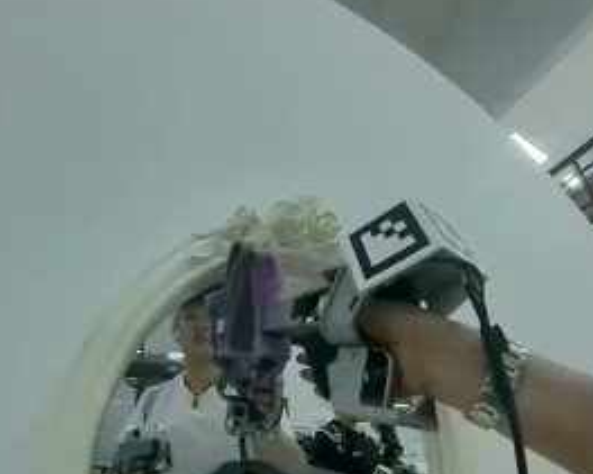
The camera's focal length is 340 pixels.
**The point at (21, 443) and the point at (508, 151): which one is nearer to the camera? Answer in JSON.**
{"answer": "point at (21, 443)"}

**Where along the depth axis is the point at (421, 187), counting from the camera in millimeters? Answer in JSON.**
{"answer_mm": 708}

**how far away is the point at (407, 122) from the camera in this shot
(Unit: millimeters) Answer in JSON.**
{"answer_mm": 865}

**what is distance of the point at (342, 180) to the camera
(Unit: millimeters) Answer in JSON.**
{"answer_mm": 588}

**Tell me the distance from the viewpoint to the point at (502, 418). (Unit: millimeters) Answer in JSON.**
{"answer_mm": 196}

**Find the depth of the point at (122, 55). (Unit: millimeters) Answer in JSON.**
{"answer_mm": 547}

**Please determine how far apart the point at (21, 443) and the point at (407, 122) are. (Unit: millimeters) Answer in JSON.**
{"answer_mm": 966}

